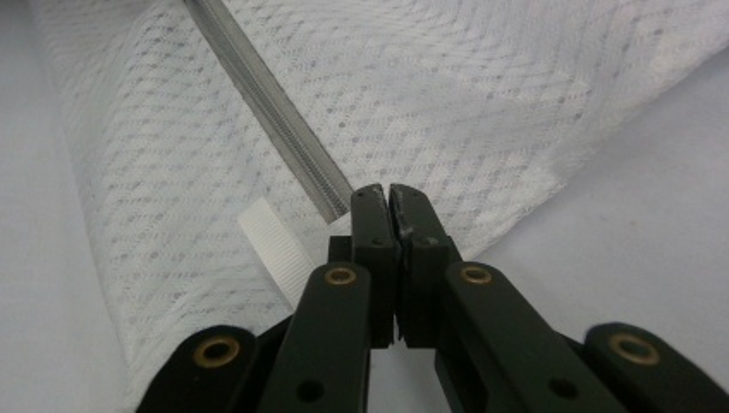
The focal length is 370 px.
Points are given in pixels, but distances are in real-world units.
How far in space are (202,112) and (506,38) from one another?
117 mm

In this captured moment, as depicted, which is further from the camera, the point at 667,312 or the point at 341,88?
the point at 341,88

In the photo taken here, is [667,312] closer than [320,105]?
Yes

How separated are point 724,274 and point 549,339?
8.0 centimetres

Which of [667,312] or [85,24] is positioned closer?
[667,312]

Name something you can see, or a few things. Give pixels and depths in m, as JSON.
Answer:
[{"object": "zipper", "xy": [277, 116], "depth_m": 0.137}]

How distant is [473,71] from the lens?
0.131m

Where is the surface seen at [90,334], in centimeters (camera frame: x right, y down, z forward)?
(-8.4, 3.9, 11.3)

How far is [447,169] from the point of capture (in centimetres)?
11.8

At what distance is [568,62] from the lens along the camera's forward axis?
0.119 meters

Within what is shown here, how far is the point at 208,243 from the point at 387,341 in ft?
0.200

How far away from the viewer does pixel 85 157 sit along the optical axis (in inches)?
5.61

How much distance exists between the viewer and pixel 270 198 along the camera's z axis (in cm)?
11.9

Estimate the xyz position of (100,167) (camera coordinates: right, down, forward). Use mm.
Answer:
(-96, -15, 135)

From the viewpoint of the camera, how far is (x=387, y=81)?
0.136m

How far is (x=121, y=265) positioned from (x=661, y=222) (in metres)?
0.161

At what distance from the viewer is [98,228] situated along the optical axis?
126mm

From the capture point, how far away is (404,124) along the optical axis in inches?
5.06
